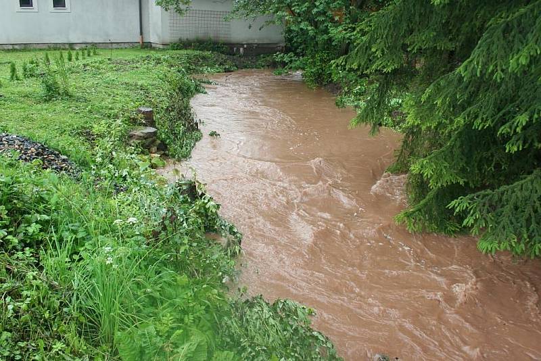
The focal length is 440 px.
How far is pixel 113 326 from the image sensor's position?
10.5ft

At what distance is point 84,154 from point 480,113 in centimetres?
499

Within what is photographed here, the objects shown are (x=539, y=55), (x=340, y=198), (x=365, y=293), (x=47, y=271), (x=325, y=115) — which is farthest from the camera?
(x=325, y=115)

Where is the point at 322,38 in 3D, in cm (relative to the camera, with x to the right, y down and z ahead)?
(192, -520, 1609)

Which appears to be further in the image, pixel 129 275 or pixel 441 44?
pixel 441 44

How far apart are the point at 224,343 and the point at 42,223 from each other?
1940mm

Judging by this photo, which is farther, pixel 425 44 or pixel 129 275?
pixel 425 44

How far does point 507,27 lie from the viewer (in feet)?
14.1

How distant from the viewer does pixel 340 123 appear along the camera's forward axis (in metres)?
12.4

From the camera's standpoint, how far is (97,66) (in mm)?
13750

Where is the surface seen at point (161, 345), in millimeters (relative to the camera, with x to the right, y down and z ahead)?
(-724, 1092, 2906)

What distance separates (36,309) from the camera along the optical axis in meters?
3.03

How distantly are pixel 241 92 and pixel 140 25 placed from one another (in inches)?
371

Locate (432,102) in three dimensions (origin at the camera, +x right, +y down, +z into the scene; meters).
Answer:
(1.90, -0.92, 5.14)

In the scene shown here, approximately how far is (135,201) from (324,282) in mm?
2386

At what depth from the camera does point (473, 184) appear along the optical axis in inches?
225

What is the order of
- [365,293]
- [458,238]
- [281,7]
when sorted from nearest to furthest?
1. [365,293]
2. [458,238]
3. [281,7]

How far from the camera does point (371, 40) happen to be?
6.20 m

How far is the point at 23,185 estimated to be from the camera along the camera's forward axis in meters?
4.04

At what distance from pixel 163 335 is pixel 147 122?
20.2 ft

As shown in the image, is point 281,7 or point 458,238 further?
point 281,7

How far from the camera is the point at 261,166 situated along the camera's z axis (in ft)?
29.2

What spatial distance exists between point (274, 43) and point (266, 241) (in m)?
20.6
